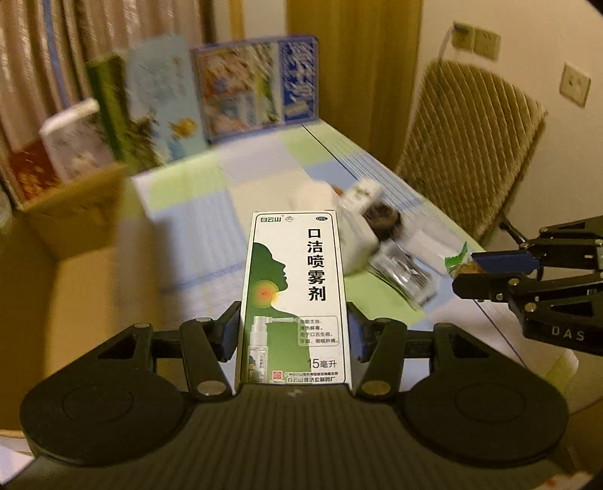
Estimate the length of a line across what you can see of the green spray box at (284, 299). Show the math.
Physical size ~ 5.2 cm
Endpoints: (242, 300), (345, 298)
Size in the image = sqrt((345 - 242)**2 + (300 - 298)**2) = 103 px
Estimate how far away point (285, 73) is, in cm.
55.7
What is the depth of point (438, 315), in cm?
29.9
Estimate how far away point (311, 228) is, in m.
0.169
